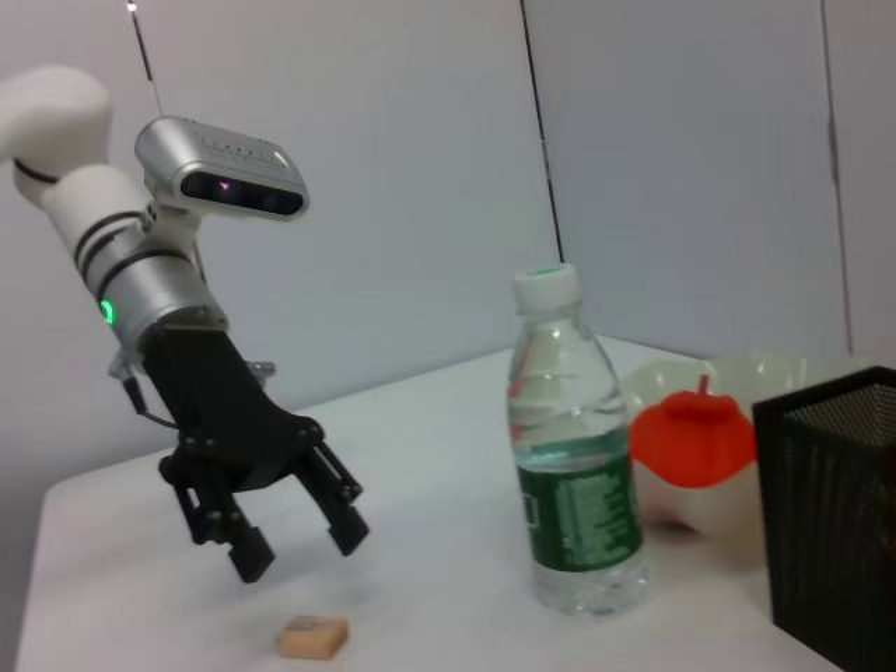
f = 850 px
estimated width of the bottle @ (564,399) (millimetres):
56
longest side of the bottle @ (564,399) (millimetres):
176
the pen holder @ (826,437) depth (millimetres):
334
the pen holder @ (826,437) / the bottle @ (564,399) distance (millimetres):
119
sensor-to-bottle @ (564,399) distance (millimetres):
409
